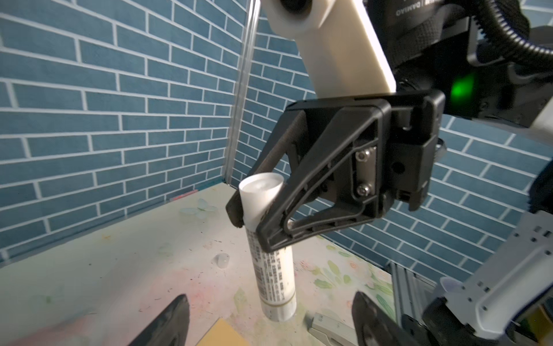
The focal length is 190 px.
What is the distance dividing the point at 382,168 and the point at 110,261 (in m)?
0.532

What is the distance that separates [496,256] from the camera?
0.304 metres

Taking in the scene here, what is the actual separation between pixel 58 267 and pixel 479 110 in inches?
25.70

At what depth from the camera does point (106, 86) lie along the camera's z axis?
0.408m

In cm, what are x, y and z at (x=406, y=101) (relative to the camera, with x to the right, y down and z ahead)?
(7.1, -4.3, 10.0)

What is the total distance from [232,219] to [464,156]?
683 millimetres

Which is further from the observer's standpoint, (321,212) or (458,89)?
(458,89)

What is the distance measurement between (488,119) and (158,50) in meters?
0.599

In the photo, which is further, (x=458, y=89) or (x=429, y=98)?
(x=458, y=89)

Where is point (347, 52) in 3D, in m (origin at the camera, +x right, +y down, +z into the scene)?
(0.043, -0.070, 0.107)

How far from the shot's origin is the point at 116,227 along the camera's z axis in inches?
19.56

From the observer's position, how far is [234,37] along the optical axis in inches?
25.50

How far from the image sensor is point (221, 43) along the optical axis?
0.608 m

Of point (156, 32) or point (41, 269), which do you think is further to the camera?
point (156, 32)

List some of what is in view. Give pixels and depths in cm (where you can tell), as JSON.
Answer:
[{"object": "small clear cap", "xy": [222, 259]}, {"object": "white glue stick", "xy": [271, 270], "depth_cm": 10.9}]

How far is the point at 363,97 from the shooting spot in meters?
0.118

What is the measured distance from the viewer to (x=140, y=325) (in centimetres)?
33.5

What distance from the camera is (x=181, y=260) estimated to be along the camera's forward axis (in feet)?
1.523
